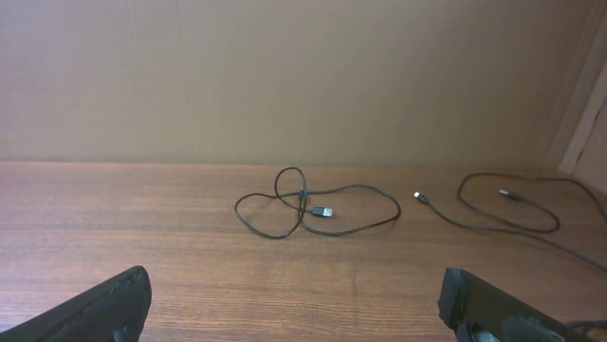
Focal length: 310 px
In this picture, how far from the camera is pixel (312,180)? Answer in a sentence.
The z-distance from the camera to pixel (312,180) is 22.6 inches.
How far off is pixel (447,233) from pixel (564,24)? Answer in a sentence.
Measured point to point, pixel (564,24) and pixel (447,233) are 16.9 inches apart.
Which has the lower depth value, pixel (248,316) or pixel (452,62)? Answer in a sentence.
Weighing pixel (248,316) against pixel (452,62) for camera distance, the nearer is pixel (248,316).
